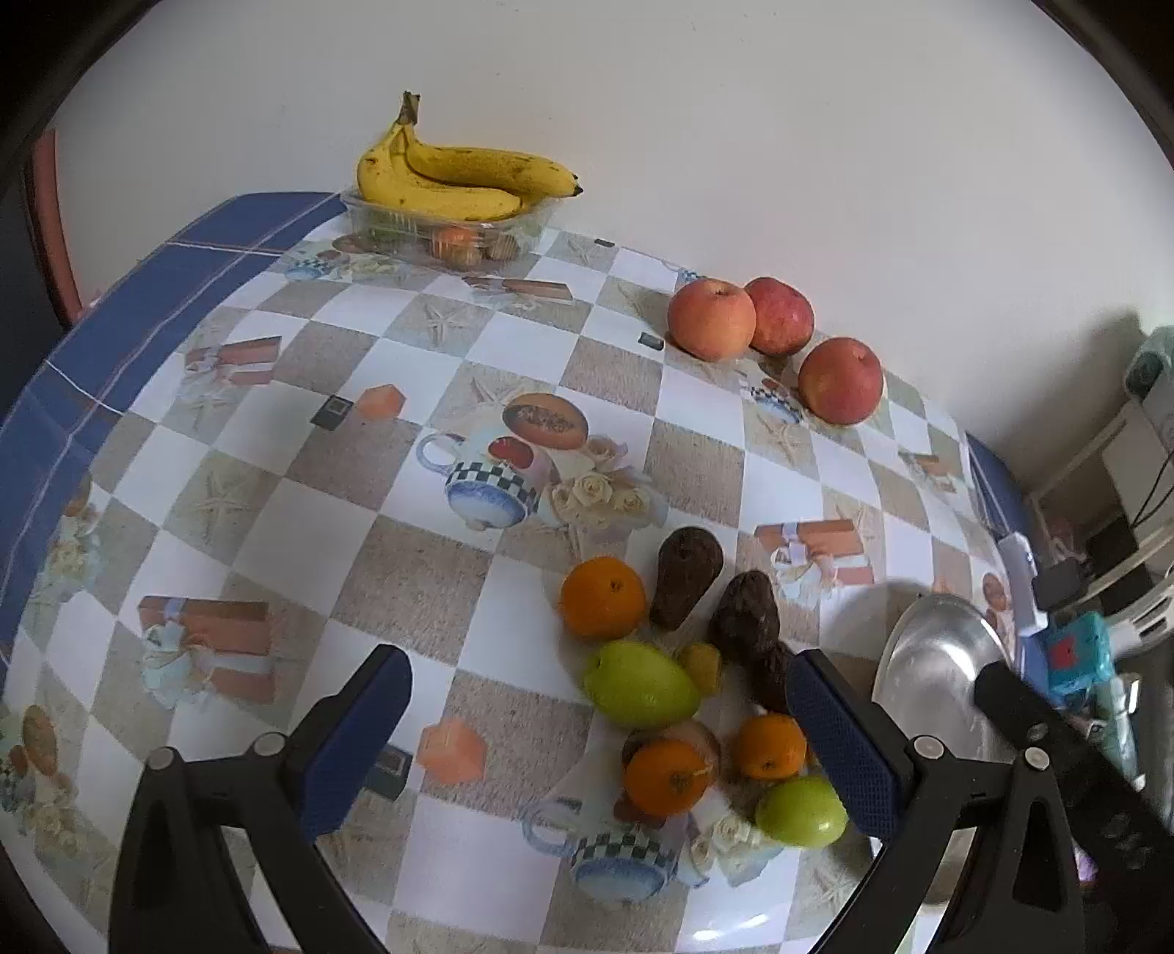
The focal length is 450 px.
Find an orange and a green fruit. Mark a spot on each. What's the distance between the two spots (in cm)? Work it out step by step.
Orange: at (601, 601), depth ≈ 19.2 cm
Green fruit: at (633, 684), depth ≈ 17.2 cm
Offset in the image plane ≈ 3.3 cm
Depth offset = 19.2 − 17.2 = 2.0 cm
Distance = √(offset in the image plane² + depth offset²) = √(3.3² + 2.0²) = 3.9 cm
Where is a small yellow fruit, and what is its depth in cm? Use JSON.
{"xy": [698, 660], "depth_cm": 19.9}
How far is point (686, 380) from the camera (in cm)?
31.9
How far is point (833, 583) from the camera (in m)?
0.265
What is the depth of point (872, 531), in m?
0.291
